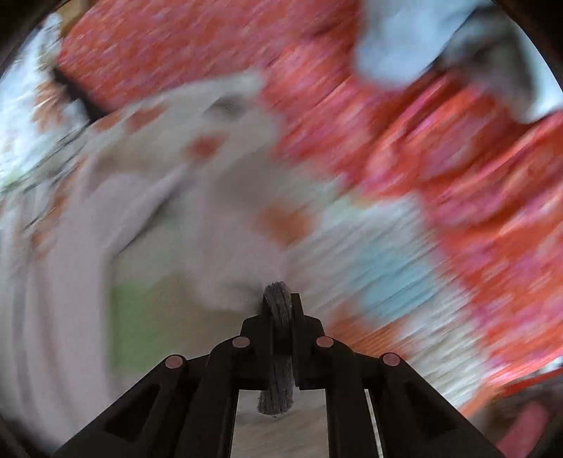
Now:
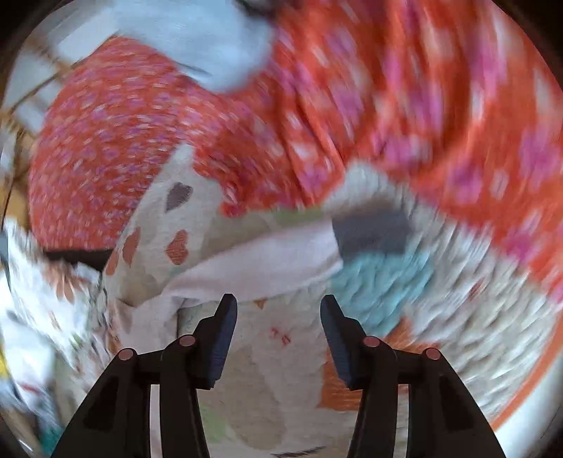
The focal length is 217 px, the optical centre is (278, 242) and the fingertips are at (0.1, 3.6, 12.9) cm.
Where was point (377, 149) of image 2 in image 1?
[440, 198]
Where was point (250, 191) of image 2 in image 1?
[309, 153]
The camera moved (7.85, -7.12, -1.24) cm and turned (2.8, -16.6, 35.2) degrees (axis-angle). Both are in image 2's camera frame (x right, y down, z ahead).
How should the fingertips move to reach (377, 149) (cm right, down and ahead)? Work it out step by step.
Same point in image 1: (440, 198)
Lens distortion: too large to triangulate
Depth ≈ 14.7 cm
Right of the camera ≈ 7.8 cm
Down from the camera ≈ -7.3 cm
Offset = (right, down, depth) − fingertips = (7.8, -7.3, 14.7) − (0.1, 3.6, 12.9) = (7.7, -10.9, 1.8) cm
Between the fingers? no
